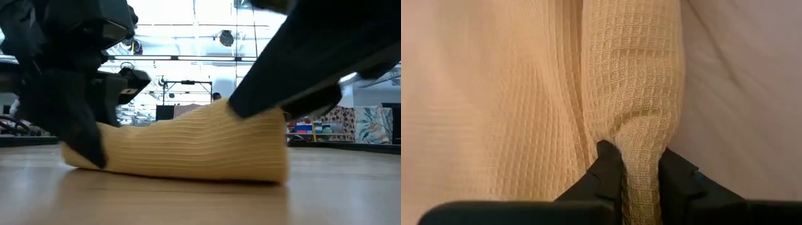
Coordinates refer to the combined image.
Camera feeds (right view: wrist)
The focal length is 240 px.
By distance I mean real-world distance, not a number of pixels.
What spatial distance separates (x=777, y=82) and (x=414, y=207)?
206mm

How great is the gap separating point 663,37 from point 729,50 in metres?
0.043

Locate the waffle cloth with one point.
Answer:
[633,92]

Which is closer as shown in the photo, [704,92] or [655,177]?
[655,177]

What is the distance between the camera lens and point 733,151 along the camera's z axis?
0.352ft

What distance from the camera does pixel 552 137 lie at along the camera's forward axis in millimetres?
124

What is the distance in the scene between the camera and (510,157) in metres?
0.128

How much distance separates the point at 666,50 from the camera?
10.0cm

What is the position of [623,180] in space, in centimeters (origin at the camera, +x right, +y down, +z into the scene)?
(0.8, 2.4, 8.2)

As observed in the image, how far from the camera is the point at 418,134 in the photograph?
0.150 meters

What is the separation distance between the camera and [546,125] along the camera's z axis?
0.127 meters

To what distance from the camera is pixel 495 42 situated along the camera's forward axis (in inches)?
5.98

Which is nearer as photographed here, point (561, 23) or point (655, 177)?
point (655, 177)

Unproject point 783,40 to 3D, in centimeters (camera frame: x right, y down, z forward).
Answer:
(9.2, -3.6, 11.3)

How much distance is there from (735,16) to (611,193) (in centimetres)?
11.8

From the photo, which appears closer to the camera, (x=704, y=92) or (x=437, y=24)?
(x=704, y=92)

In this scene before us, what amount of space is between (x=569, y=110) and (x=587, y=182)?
0.190 feet

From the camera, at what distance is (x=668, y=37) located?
10.2 centimetres
